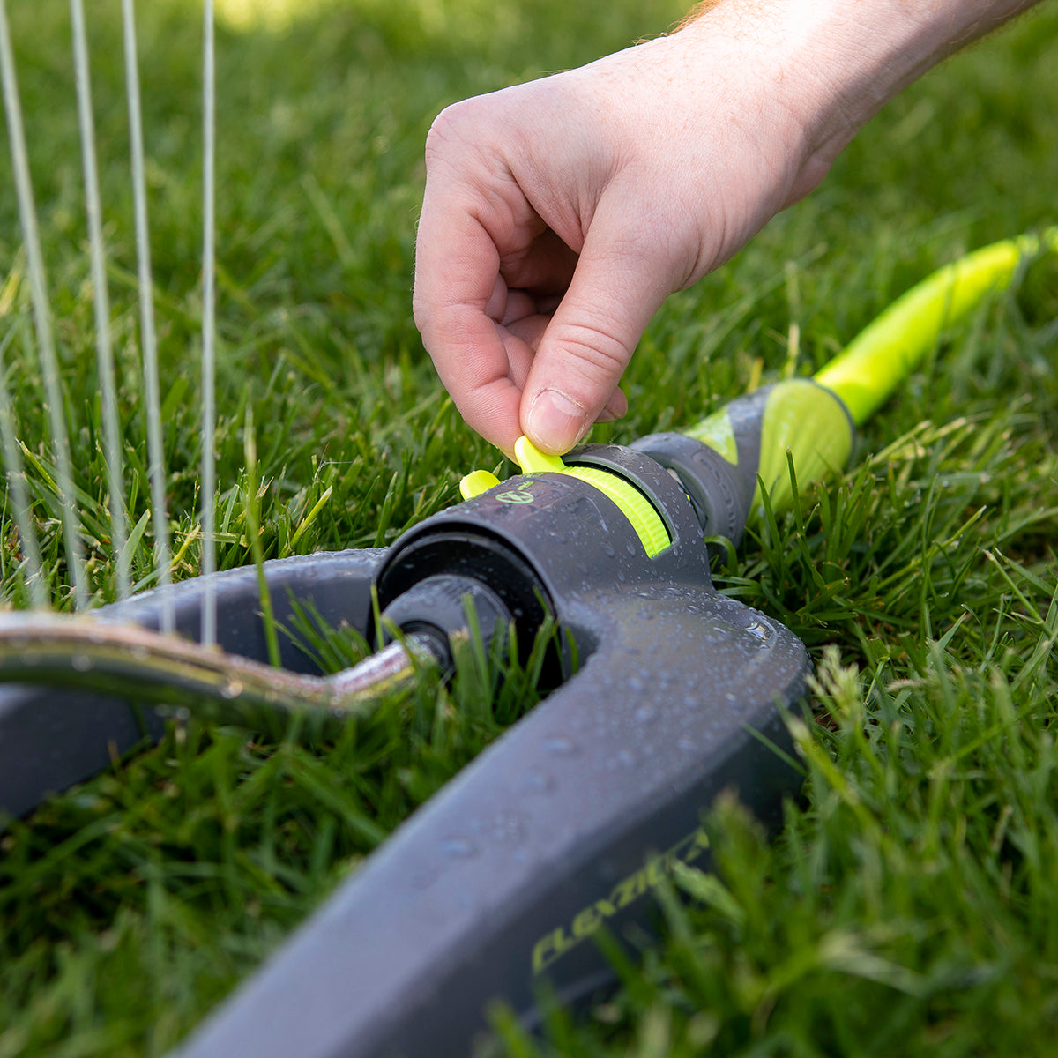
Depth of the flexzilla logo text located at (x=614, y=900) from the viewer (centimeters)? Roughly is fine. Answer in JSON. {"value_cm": 31}
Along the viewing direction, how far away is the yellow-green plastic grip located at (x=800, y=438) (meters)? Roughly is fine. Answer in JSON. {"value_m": 0.46}
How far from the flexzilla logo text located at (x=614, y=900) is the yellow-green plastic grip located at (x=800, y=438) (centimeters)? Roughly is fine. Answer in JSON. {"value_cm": 19}
